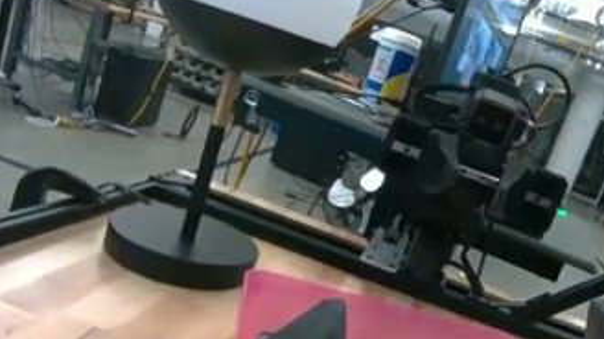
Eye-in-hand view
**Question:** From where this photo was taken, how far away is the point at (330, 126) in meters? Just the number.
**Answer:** 1.25

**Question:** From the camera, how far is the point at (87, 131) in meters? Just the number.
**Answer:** 3.90

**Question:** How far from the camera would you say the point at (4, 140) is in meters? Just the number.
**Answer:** 3.37

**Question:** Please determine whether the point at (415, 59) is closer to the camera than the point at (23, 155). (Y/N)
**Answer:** Y

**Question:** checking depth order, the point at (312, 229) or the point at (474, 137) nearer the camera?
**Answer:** point at (474, 137)

